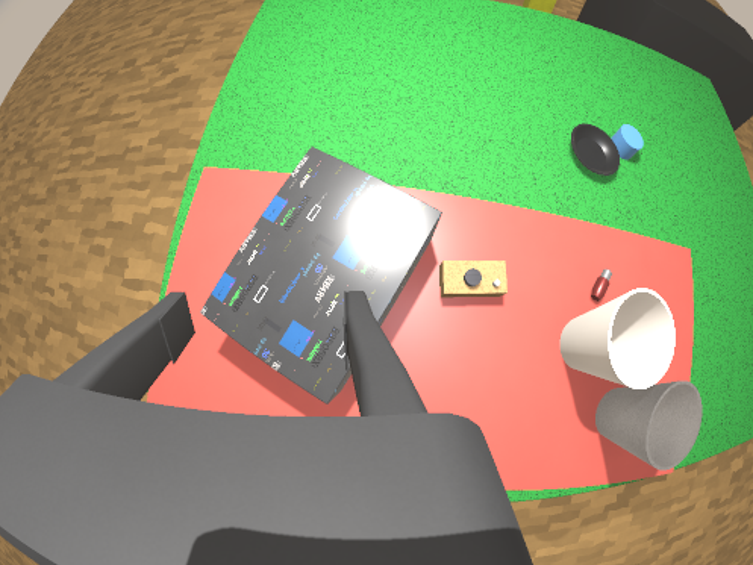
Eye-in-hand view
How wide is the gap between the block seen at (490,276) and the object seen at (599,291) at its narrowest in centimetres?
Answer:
10.8
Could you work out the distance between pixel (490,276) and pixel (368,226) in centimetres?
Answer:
12.7
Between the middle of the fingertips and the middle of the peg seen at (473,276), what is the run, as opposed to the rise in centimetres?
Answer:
13.8
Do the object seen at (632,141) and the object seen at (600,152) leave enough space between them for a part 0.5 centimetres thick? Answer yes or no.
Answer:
Yes.
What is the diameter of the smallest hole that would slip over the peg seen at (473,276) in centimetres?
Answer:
1.6
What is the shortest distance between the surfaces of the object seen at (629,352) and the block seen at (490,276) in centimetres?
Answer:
7.8
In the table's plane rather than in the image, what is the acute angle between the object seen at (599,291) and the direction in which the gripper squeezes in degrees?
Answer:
49
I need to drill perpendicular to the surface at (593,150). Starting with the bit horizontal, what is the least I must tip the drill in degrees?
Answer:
89
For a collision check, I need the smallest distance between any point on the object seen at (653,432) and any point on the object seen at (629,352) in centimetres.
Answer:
1.5
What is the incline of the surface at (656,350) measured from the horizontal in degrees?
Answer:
83
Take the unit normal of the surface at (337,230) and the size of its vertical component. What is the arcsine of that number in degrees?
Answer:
90
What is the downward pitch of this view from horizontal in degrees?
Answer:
79
